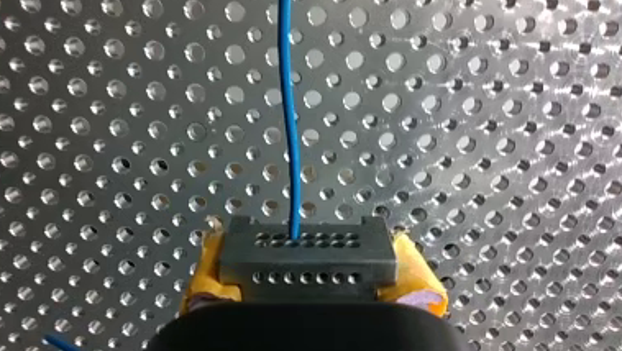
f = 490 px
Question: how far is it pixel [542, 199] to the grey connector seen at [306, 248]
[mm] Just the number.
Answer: 189

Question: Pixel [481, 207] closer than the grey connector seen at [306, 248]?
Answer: no

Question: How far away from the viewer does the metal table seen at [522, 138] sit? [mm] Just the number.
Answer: 258

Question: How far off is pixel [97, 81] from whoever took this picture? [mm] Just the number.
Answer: 250

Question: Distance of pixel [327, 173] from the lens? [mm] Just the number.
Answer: 263

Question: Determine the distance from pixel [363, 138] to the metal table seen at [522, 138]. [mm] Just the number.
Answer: 81

